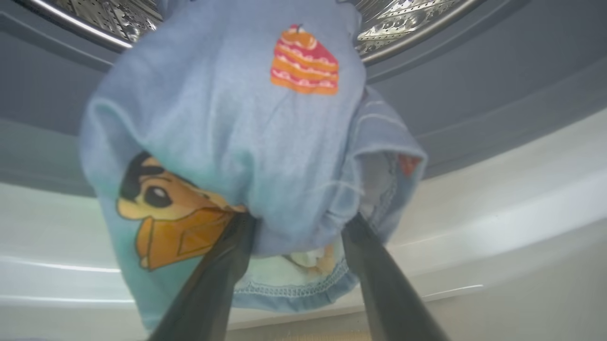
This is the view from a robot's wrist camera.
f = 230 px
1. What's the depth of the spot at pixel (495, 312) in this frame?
around 33.2 centimeters
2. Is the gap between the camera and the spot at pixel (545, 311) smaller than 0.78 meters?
yes
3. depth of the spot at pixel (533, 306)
around 33.8 centimeters
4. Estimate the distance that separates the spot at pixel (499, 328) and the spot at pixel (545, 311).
around 9.3 centimeters
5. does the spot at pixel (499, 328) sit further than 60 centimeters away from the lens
no
